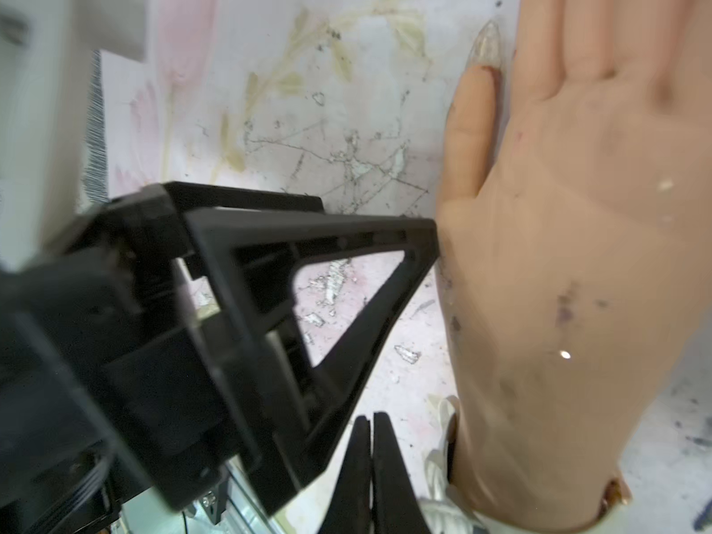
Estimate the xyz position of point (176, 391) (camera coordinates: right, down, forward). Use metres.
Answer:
(-0.039, 0.025, 0.067)

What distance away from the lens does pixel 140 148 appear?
1.191 feet

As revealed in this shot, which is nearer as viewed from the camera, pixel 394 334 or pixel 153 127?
pixel 394 334

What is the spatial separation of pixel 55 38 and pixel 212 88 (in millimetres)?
207

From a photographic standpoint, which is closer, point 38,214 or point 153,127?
point 38,214

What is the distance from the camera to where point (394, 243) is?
91 millimetres

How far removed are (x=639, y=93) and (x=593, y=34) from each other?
2.3 cm

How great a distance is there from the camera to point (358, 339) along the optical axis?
0.096 metres

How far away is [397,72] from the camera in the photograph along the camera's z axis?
142 millimetres

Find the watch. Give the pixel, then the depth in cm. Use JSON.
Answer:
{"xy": [438, 466], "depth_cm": 12.2}

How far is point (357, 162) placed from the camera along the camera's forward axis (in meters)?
0.164

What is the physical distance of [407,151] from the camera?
144mm

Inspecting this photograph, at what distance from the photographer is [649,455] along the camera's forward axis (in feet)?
0.332

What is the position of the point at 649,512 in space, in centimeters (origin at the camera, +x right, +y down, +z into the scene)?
(10.4, 8.1, 10.3)

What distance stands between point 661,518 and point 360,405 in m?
0.134

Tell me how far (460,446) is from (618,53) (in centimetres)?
12.9

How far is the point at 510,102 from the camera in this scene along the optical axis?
113 mm

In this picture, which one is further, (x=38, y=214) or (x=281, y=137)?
(x=281, y=137)
